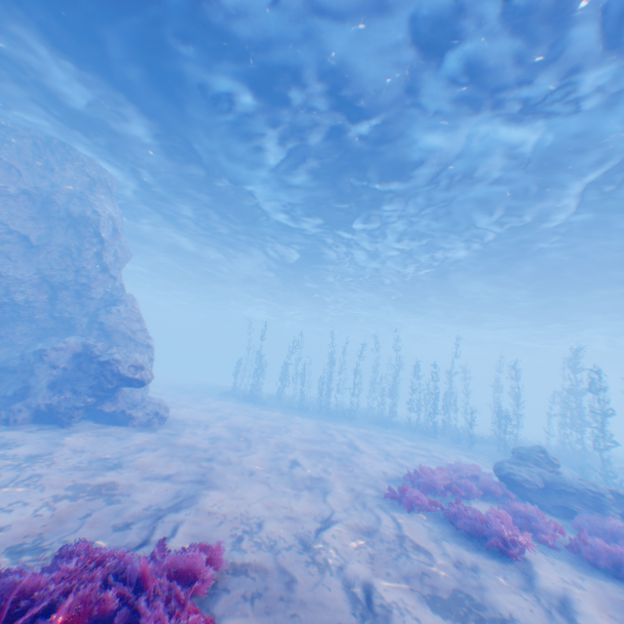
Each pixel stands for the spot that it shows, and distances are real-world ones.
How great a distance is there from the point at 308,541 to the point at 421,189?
1480 cm

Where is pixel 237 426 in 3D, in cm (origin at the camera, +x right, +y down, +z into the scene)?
(-388, 597, 1625)

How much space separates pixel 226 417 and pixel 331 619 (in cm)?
1519

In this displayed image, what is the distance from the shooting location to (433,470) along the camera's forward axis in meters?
11.2

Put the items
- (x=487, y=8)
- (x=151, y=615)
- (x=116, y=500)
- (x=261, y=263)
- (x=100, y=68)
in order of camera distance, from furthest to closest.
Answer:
(x=261, y=263), (x=100, y=68), (x=487, y=8), (x=116, y=500), (x=151, y=615)

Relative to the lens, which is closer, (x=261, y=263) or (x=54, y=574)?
(x=54, y=574)

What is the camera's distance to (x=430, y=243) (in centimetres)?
2036

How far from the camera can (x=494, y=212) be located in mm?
15984

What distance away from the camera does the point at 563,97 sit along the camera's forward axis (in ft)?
31.7

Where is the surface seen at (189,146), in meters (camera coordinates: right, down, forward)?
(-5.76, -7.78, 14.69)

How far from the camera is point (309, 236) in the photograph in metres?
22.2

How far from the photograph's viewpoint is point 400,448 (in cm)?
1747

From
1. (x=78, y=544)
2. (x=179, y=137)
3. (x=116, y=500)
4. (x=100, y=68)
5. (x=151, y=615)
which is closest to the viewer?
(x=151, y=615)

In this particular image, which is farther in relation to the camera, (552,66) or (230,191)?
(230,191)

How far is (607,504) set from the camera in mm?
9961

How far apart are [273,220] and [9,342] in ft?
48.6

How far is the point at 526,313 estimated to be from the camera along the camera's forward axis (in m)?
32.0

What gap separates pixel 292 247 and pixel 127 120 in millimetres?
13138

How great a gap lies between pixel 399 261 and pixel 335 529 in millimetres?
20315

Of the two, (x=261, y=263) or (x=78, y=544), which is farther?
(x=261, y=263)

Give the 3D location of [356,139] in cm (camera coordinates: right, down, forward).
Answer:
(180, -699, 1267)

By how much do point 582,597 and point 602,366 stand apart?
6833 cm

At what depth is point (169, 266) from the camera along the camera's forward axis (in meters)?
35.6
